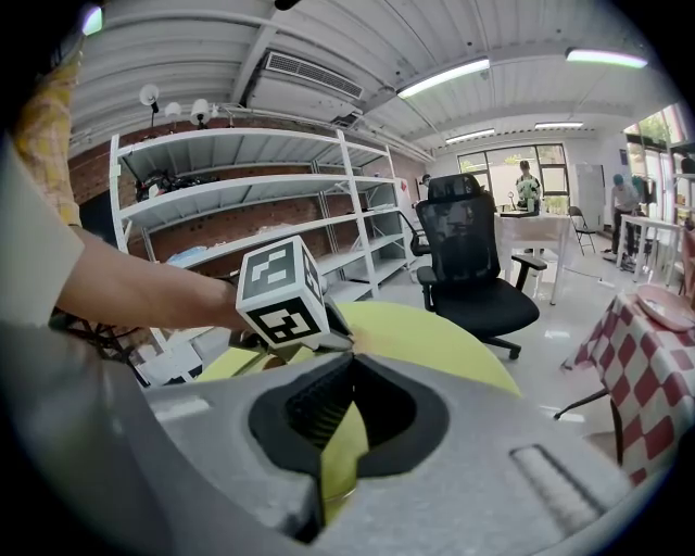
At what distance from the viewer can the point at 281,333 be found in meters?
0.145

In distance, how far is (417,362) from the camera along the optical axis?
0.232 metres

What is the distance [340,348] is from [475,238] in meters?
1.071

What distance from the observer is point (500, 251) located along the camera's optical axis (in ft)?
3.646

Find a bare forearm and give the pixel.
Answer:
(140, 287)

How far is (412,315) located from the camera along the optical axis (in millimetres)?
352

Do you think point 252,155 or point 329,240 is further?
point 329,240

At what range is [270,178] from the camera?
1.071m

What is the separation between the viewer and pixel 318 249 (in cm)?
218.9

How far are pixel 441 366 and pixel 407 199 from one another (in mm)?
2927

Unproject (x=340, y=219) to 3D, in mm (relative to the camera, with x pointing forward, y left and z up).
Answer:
(1598, 102, 529)

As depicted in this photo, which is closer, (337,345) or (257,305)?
(257,305)

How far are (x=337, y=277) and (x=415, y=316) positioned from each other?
6.871 feet

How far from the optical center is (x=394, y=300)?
188.0 cm

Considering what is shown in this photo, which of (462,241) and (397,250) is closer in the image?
(462,241)

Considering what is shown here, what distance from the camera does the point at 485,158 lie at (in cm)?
342.2

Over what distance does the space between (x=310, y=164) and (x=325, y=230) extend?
0.917 metres

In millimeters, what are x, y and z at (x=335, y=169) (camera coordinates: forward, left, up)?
(2237, 235, 1547)
